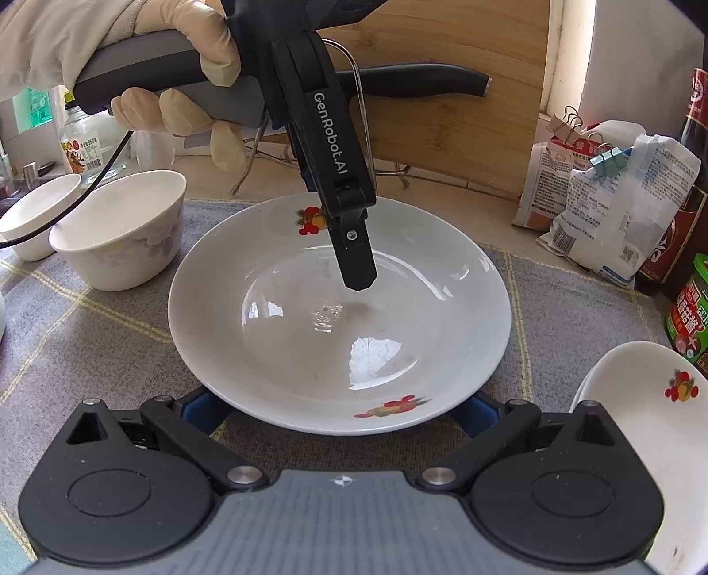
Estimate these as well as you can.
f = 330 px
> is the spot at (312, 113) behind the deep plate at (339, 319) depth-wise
no
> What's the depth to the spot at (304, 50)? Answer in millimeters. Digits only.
101
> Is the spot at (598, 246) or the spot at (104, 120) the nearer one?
spot at (598, 246)
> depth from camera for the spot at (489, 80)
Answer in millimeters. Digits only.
178
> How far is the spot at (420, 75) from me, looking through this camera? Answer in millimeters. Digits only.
193
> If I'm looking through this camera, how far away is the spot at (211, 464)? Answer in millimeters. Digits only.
59
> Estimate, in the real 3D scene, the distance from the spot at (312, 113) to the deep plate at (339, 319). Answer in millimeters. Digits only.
100
